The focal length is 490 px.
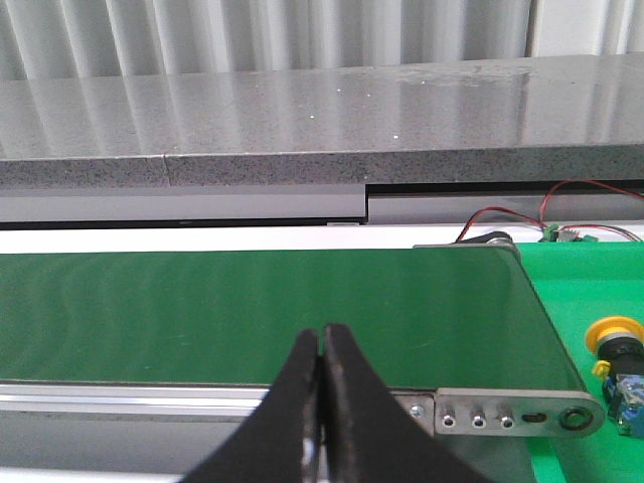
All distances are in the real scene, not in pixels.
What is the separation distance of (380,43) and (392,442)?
3.257ft

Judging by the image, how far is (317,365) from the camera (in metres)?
0.093

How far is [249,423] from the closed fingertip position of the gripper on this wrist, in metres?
0.044

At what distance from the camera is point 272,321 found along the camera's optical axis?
31.7cm

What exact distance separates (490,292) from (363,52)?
30.68 inches

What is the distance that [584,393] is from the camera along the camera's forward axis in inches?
9.68

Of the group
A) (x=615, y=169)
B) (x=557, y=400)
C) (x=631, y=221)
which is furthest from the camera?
(x=631, y=221)

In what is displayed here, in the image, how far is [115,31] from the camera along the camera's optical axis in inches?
40.14

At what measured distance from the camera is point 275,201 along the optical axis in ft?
1.927

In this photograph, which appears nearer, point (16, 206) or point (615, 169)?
point (615, 169)

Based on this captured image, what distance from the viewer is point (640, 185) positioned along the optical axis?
1.769 feet

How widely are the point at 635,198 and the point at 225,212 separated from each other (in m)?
0.461

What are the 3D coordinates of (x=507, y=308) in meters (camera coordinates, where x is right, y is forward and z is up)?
(0.119, 0.314, -0.050)

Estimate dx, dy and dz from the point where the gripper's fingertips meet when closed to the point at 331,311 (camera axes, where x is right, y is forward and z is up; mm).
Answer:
(5, 205, -21)

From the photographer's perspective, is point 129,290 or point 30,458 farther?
point 129,290

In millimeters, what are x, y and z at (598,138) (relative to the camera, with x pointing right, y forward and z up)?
(289, 517, 95)

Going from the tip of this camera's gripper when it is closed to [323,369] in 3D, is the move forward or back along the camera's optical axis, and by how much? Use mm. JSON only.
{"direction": "back", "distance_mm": 24}

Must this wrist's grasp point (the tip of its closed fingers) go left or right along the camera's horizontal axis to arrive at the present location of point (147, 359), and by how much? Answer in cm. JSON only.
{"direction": "left", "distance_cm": 10.3}

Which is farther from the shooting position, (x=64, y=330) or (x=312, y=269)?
(x=312, y=269)

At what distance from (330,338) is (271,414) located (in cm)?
3.0

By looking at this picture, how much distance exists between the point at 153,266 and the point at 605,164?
0.446m

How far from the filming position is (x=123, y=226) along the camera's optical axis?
61.9 centimetres

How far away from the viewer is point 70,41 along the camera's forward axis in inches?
41.18

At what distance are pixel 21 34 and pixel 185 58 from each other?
0.343 meters

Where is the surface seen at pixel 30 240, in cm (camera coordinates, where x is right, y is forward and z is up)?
(-34.1, 59.2, -1.3)

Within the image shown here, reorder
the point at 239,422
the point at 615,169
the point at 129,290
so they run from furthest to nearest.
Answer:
the point at 615,169 > the point at 129,290 > the point at 239,422

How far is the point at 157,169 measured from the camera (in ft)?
1.839
